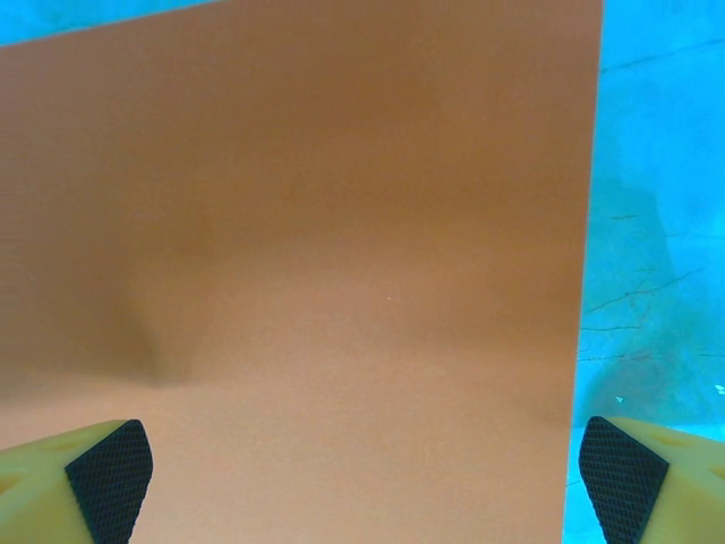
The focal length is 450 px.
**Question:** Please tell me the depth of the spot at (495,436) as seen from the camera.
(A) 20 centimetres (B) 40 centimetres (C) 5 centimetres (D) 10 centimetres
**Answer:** (D)

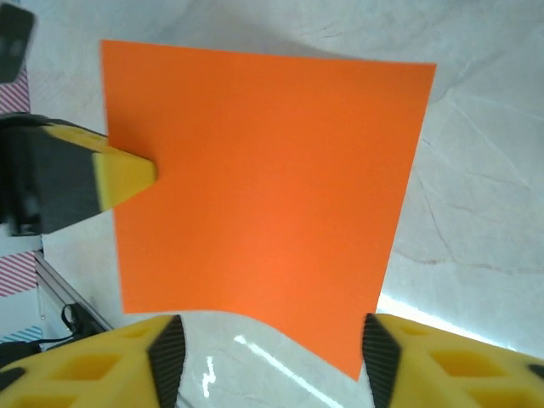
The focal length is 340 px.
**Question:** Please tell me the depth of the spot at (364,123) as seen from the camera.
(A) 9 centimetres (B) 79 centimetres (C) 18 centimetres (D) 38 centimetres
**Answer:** (C)

